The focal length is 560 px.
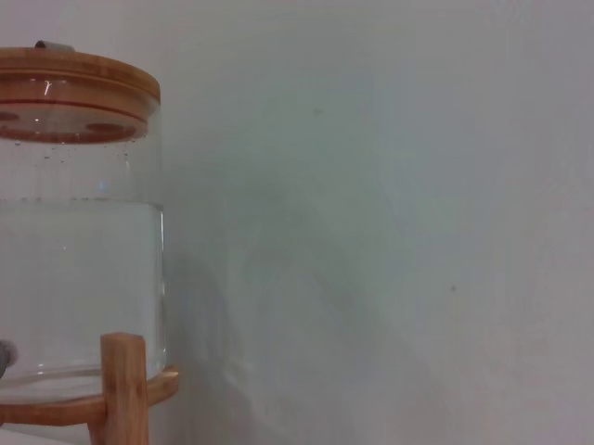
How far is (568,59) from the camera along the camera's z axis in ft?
1.263

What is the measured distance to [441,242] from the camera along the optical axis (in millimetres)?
422

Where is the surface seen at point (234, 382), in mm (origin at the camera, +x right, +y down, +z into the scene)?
(-63, 143, 512)

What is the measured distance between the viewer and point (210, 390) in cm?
52.5

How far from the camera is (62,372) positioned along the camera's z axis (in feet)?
1.199

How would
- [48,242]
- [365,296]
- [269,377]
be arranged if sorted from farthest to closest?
[269,377] > [365,296] > [48,242]

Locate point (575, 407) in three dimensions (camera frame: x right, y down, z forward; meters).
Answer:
(0.185, 0.125, 0.387)

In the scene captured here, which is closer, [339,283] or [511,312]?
[511,312]

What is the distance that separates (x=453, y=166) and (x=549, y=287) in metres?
0.108

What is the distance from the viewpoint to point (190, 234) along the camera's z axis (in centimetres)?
52.6

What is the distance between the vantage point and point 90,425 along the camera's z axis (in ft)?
1.192

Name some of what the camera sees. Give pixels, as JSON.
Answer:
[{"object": "clear water jug", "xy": [79, 232]}]

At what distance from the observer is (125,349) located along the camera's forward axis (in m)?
0.346

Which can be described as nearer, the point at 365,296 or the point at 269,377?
the point at 365,296

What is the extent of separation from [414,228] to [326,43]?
0.168 meters

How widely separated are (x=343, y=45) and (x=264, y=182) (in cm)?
13.0

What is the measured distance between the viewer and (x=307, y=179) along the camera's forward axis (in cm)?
46.9

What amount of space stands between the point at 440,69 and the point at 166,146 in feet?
0.856
